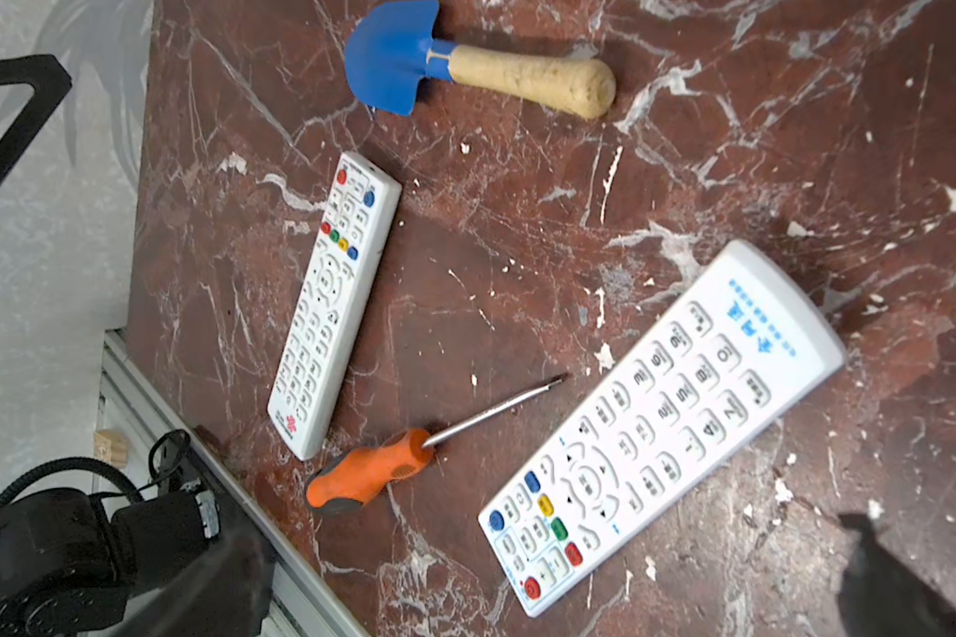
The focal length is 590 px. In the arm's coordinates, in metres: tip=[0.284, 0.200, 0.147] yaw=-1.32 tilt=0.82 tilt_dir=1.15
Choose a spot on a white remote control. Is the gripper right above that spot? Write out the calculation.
White remote control: pixel (743, 348)
Going straight down, the gripper lands at: (780, 400)
Gap right in the picture ≈ -0.012 m
Gap up in the picture ≈ 0.014 m
Picture right, in the arm's axes = (cos(yaw), sin(yaw)) = (cos(-1.32), sin(-1.32)) = (0.248, -0.969)
Picture up, in the arm's axes = (-sin(yaw), cos(yaw)) = (0.969, 0.248)
Move = gap right · picture right + gap up · picture up = -0.012 · (0.248, -0.969) + 0.014 · (0.969, 0.248) = (0.011, 0.015) m
Goal = tip + move = (0.284, 0.200) + (0.011, 0.015) = (0.295, 0.215) m
Distance to move = √(0.011² + 0.015²) = 0.019 m
Lined up (within 0.02 m)? 0.019 < 0.02, so yes
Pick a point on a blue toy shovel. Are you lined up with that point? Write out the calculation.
Blue toy shovel: pixel (397, 52)
Going straight down, the gripper lands at: (780, 400)
Gap right in the picture ≈ -0.211 m
Gap up in the picture ≈ 0.147 m
Picture right, in the arm's axes = (cos(yaw), sin(yaw)) = (cos(-1.32), sin(-1.32)) = (0.248, -0.969)
Picture up, in the arm's axes = (-sin(yaw), cos(yaw)) = (0.969, 0.248)
Move = gap right · picture right + gap up · picture up = -0.211 · (0.248, -0.969) + 0.147 · (0.969, 0.248) = (0.090, 0.241) m
Goal = tip + move = (0.284, 0.200) + (0.090, 0.241) = (0.374, 0.441) m
Distance to move = √(0.090² + 0.241²) = 0.257 m
Lined up (within 0.02 m)? 0.257 ≥ 0.02, so no
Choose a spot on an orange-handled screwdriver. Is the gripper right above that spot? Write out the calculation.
Orange-handled screwdriver: pixel (367, 467)
Going straight down, the gripper lands at: (780, 400)
Gap right in the picture ≈ -0.222 m
Gap up in the picture ≈ -0.071 m
Picture right, in the arm's axes = (cos(yaw), sin(yaw)) = (cos(-1.32), sin(-1.32)) = (0.248, -0.969)
Picture up, in the arm's axes = (-sin(yaw), cos(yaw)) = (0.969, 0.248)
Move = gap right · picture right + gap up · picture up = -0.222 · (0.248, -0.969) + (-0.071) · (0.969, 0.248) = (-0.124, 0.198) m
Goal = tip + move = (0.284, 0.200) + (-0.124, 0.198) = (0.160, 0.398) m
Distance to move = √((-0.124)² + 0.198²) = 0.234 m
Lined up (within 0.02 m)? 0.234 ≥ 0.02, so no
